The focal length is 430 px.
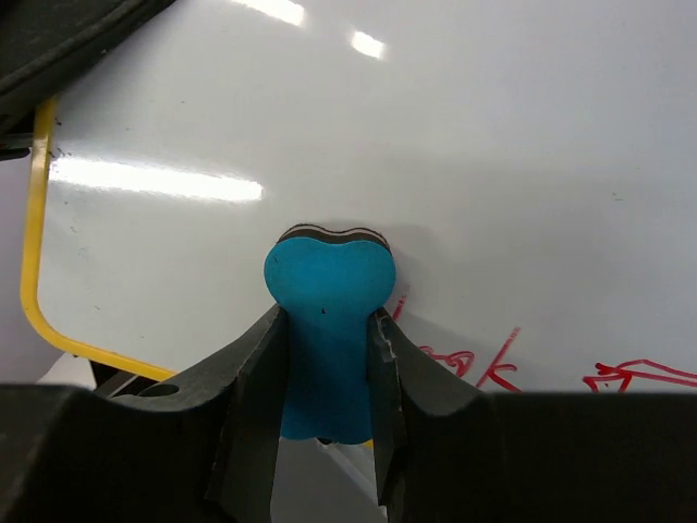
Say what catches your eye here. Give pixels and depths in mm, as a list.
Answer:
- blue eraser (329, 271): 125 mm

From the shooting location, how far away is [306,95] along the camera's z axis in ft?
0.43

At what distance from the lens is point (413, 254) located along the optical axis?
14.3 cm

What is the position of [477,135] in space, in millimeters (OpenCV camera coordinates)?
(39, -40, 129)

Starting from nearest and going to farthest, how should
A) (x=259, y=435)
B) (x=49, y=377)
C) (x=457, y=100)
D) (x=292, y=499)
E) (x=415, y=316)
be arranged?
(x=259, y=435), (x=457, y=100), (x=415, y=316), (x=49, y=377), (x=292, y=499)

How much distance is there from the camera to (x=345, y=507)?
0.34m

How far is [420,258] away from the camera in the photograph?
143 millimetres

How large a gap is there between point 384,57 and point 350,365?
0.09 meters

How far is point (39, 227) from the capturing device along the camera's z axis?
0.15 m

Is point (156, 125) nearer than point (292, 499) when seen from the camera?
Yes

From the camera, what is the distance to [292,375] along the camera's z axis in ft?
0.45

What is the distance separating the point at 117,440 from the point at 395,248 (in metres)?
0.11

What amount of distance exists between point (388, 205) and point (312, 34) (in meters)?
0.06

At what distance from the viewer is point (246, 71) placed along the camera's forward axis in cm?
13.3

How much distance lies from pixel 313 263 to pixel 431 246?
0.136ft

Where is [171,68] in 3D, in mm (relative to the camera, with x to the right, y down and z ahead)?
(-57, -64, 135)

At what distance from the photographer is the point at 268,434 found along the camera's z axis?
0.12m

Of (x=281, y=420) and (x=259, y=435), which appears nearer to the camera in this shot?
(x=259, y=435)
